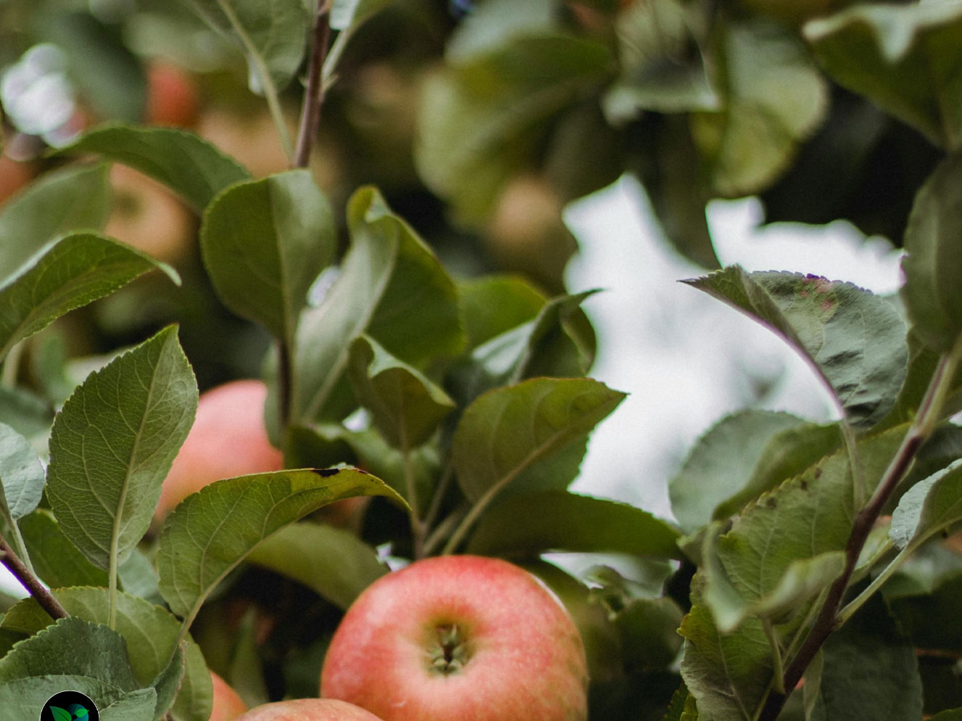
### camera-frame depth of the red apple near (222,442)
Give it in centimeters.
Roughly 58.8 centimeters.

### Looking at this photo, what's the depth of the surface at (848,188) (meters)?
Looks like 0.788 meters.

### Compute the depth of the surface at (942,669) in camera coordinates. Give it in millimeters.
The surface at (942,669) sits about 511 millimeters away.

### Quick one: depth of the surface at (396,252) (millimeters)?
521 millimeters or so.

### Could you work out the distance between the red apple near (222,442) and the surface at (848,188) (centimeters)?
It comes to 35.5 centimeters.

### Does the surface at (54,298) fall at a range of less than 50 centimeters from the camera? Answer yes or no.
Yes.

